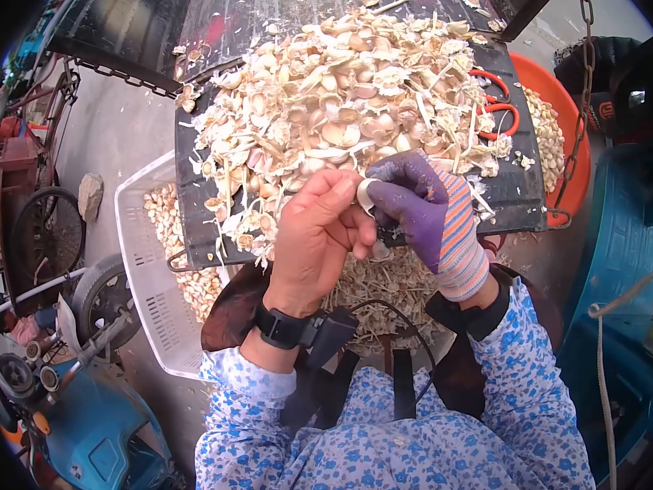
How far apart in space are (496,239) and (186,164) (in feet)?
2.436

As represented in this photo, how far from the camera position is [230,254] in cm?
33.9

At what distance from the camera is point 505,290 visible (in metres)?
0.186

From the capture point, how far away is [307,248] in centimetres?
19.4

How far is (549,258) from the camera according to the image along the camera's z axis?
23.67 inches

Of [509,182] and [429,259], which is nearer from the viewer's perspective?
[429,259]

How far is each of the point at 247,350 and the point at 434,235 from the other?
0.202 metres

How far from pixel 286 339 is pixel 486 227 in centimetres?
26.9

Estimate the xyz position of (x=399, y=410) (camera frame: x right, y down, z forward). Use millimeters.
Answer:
(105, 243, 298)

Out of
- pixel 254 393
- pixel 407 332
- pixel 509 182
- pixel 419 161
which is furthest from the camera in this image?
pixel 407 332

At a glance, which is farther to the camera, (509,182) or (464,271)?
(509,182)

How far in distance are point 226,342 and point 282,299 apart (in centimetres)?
12.4

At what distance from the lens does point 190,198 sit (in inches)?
13.32

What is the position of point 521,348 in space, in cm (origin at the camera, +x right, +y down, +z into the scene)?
(19.1, 10.1, 17.6)

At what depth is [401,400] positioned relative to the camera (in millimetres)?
307

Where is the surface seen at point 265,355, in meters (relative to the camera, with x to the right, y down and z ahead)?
(-0.059, 0.106, 0.221)

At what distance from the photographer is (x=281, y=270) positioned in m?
0.211

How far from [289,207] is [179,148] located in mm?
257

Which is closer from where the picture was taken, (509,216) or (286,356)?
(286,356)

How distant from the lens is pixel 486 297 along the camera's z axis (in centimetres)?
18.1

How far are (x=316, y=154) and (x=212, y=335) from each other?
252 mm

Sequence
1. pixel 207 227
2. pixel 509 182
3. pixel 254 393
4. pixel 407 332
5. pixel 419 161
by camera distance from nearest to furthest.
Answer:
1. pixel 419 161
2. pixel 254 393
3. pixel 509 182
4. pixel 207 227
5. pixel 407 332

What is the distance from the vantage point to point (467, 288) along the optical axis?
18.0 cm
